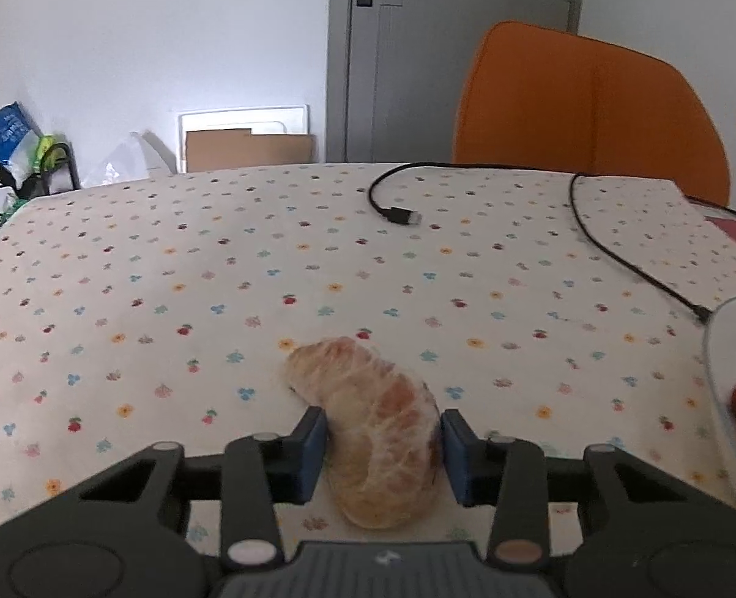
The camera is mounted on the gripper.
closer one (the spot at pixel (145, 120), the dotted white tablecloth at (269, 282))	dotted white tablecloth at (269, 282)
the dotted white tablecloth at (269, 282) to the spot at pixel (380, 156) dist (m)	1.43
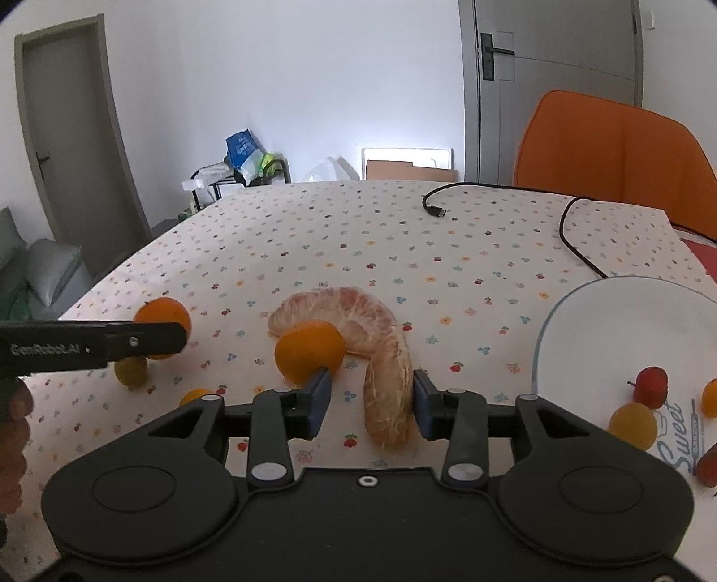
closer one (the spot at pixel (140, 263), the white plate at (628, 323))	white plate at (628, 323)
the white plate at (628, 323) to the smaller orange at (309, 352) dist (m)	0.19
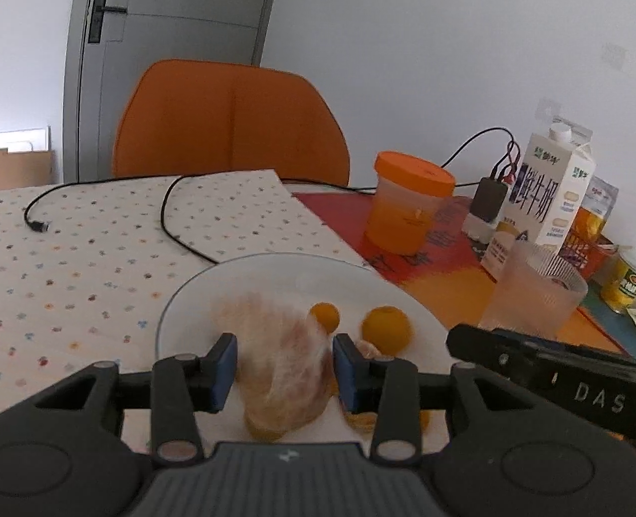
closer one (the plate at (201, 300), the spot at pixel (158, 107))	plate at (201, 300)
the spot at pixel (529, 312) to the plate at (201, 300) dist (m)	0.26
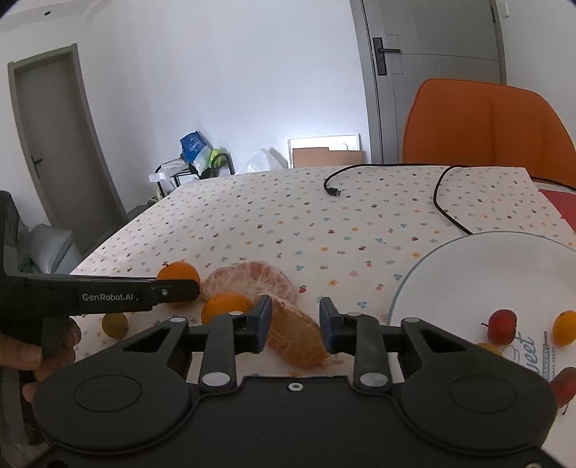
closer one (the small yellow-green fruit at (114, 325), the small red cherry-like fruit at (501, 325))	small red cherry-like fruit
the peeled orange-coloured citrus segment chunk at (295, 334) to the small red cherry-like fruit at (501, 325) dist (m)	0.13
